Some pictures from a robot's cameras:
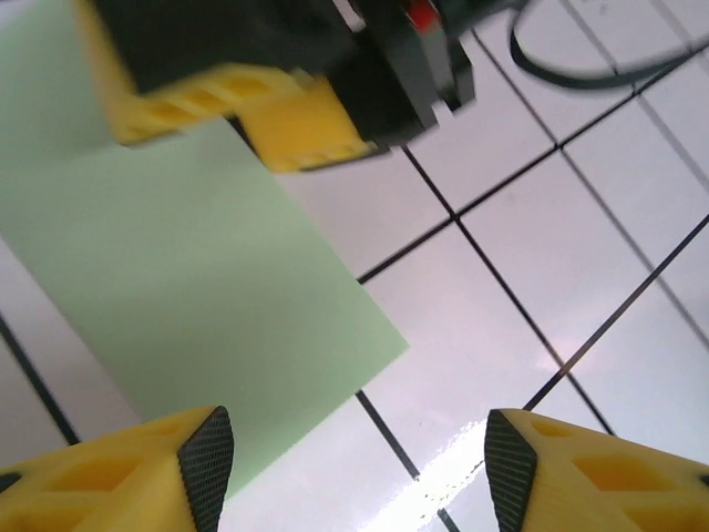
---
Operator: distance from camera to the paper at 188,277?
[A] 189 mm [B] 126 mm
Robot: A
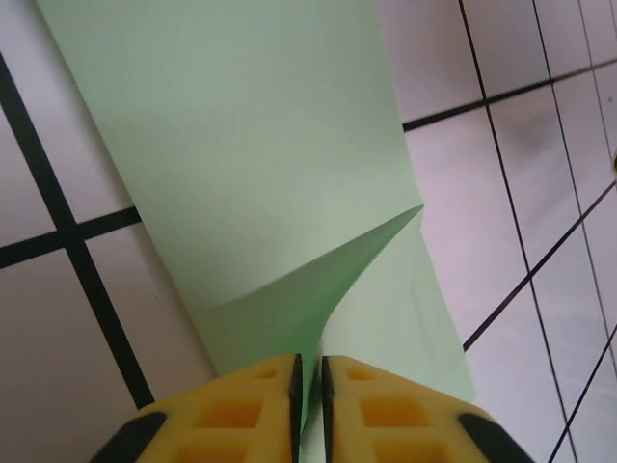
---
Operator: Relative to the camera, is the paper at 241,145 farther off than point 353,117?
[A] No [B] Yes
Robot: A
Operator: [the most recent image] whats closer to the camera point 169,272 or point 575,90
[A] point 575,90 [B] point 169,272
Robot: B
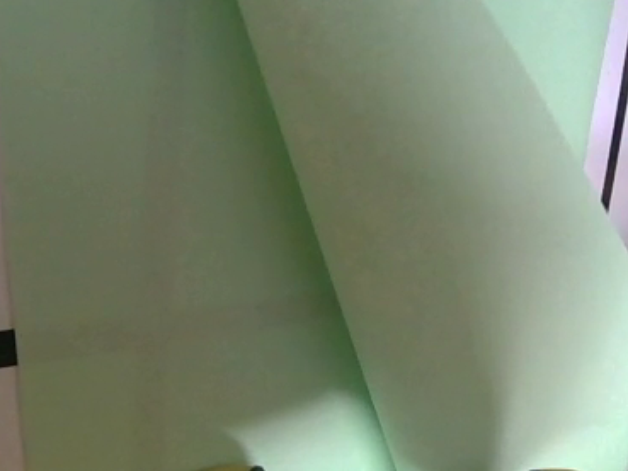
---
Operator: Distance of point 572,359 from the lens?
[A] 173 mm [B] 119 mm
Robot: B
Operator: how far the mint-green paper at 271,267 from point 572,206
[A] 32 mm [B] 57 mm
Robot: B
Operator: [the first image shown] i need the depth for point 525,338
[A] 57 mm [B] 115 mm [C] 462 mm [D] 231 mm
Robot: D
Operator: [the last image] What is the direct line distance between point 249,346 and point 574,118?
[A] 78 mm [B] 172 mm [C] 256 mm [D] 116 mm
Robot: A
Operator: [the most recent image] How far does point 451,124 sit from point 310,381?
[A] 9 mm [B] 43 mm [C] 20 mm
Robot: B
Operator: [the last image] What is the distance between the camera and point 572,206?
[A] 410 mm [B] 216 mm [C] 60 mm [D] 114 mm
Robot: D
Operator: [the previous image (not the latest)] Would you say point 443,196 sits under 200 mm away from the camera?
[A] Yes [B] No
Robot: A
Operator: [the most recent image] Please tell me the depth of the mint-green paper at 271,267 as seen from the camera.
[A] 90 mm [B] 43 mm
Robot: A
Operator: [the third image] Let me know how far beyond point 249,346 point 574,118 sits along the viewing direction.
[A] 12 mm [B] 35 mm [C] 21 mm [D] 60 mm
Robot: B
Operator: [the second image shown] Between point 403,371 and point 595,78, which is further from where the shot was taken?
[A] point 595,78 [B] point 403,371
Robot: A
